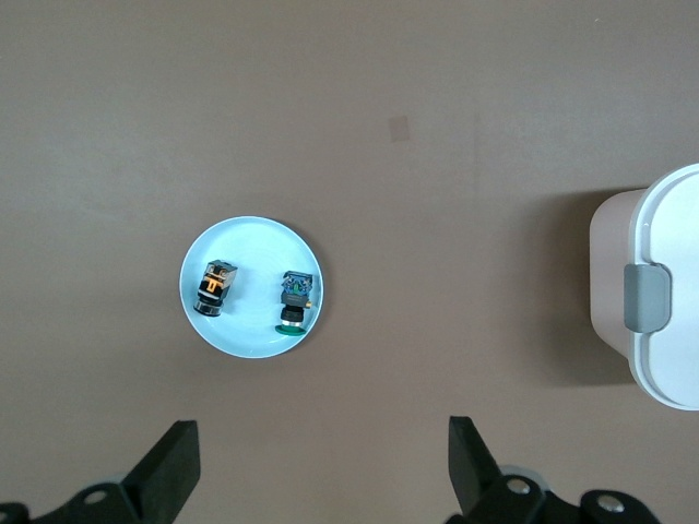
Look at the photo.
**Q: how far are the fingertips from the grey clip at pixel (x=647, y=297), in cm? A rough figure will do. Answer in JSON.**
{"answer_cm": 36}

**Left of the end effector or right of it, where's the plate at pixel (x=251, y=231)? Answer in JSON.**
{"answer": "left"}

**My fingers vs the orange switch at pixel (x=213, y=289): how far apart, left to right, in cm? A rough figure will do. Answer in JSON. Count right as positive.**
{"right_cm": -16}

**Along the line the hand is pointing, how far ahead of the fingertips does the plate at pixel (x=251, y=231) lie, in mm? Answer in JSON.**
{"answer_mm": 387}

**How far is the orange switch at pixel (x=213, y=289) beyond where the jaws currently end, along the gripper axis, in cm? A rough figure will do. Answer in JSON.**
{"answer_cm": 36}

